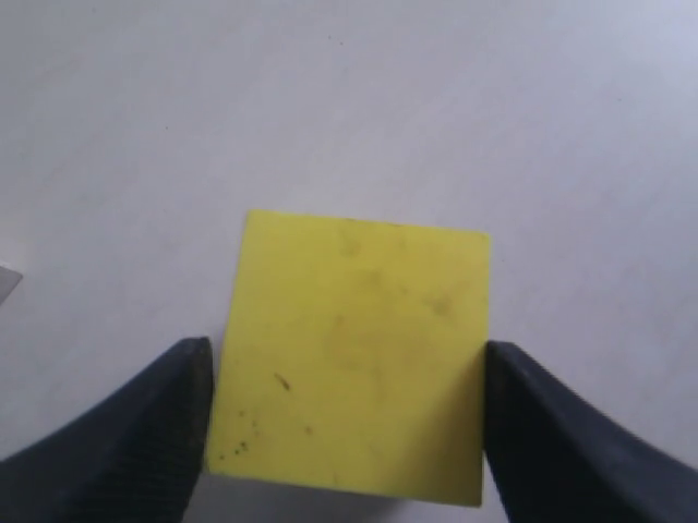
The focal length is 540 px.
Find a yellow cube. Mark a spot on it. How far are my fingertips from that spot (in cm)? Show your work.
Where the fingertips would meet: pixel (354, 380), depth ≈ 12.0 cm
Yellow cube: pixel (350, 389), depth ≈ 11.4 cm
Forward = object depth - fingertip depth = 11.4 - 12.0 = -0.6 cm
Right of the fingertips ≈ -0.1 cm
Down from the fingertips ≈ 0.0 cm
Distance = √(forward² + right² + down²) = √((-0.6)² + (-0.1)² + 0.0²) = 0.6 cm
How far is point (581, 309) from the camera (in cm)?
26.0
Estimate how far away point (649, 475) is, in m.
0.070
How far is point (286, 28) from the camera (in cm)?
30.5
